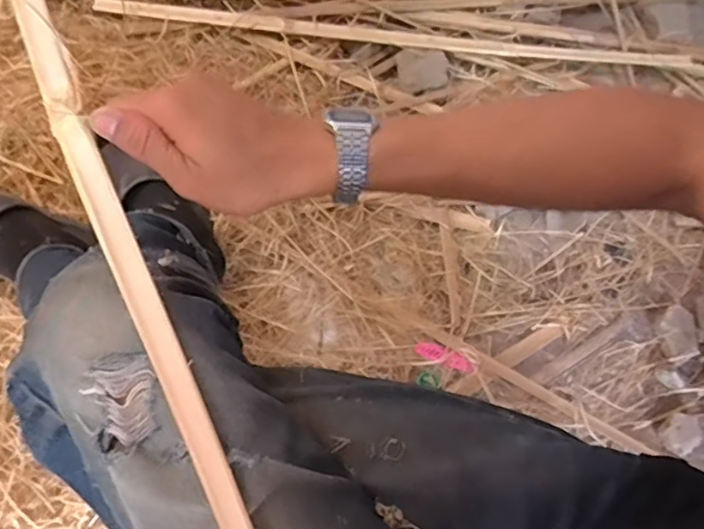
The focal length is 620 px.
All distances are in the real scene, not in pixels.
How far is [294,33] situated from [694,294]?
0.769 meters

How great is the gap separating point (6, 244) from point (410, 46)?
698mm

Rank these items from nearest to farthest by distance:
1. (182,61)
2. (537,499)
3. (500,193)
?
(500,193) → (537,499) → (182,61)

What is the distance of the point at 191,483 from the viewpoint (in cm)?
35.6

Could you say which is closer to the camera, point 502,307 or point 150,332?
point 150,332

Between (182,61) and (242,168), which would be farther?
(182,61)

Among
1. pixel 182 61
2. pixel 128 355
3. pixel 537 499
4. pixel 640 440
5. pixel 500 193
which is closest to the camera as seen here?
pixel 128 355

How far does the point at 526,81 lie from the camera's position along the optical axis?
3.587ft

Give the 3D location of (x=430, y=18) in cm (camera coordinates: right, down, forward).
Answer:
(14.0, -43.8, 111.2)

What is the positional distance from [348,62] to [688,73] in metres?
0.597

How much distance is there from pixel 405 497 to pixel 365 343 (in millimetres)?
470

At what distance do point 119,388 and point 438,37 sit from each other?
905 mm

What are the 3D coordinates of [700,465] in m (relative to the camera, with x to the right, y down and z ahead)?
(0.484, 0.279, 0.868)

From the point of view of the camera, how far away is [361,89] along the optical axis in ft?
3.448

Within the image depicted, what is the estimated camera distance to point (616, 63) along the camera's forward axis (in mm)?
1084

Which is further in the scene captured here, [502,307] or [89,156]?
[502,307]

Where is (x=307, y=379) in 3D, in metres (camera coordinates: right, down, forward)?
(-0.035, 0.091, 0.495)

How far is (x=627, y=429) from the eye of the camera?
88.4 cm

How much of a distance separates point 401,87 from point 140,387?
2.658 ft

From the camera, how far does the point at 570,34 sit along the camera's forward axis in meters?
1.103

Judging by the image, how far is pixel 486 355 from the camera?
0.906 m

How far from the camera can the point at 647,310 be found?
37.10 inches

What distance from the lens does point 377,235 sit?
0.973m
